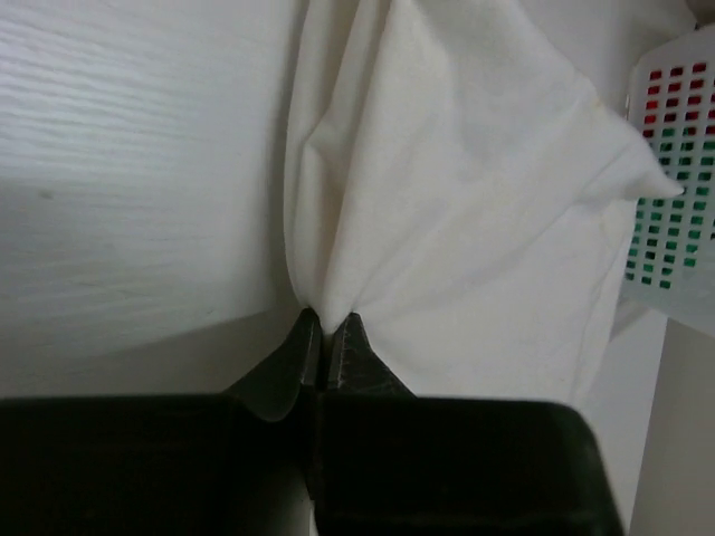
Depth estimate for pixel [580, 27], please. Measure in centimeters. About 27.6 cm
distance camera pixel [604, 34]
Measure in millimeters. About 301 mm
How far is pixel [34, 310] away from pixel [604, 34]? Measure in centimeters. About 36.5 cm
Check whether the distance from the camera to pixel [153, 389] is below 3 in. No
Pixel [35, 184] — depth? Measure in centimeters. About 10.6 cm
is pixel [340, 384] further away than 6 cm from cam Yes
